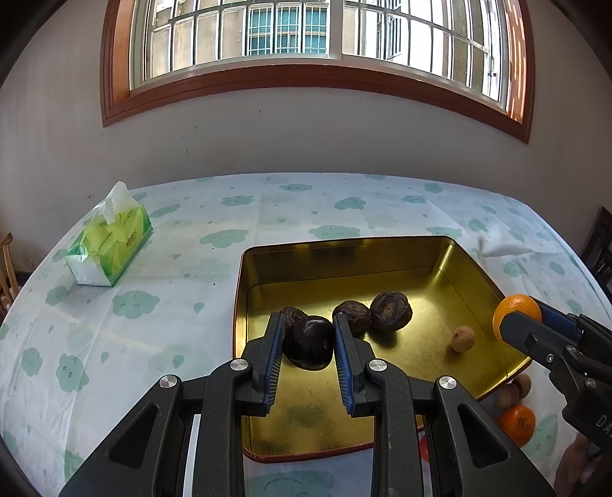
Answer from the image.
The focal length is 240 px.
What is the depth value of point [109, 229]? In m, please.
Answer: About 0.234 metres.
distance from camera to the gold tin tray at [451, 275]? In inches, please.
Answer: About 9.7 inches.
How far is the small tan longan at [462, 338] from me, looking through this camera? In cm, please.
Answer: About 16.8 centimetres.
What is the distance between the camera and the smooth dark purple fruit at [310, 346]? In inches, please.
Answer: About 4.1 inches.
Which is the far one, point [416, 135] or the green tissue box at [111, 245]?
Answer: Point [416, 135].
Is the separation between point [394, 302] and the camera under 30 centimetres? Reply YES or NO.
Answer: YES.
